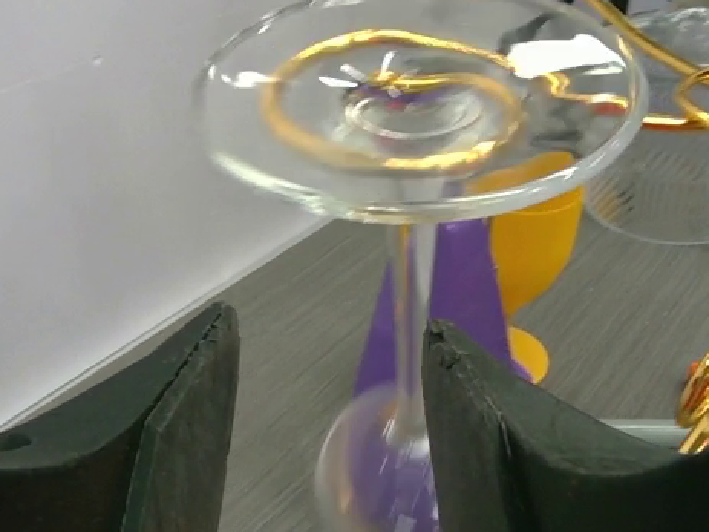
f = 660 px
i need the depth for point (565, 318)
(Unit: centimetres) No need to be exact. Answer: 57
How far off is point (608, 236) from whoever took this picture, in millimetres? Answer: 663
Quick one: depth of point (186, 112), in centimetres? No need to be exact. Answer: 56
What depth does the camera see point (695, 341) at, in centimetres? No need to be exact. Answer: 54
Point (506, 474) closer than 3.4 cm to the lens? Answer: No.
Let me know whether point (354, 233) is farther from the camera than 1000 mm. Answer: No.
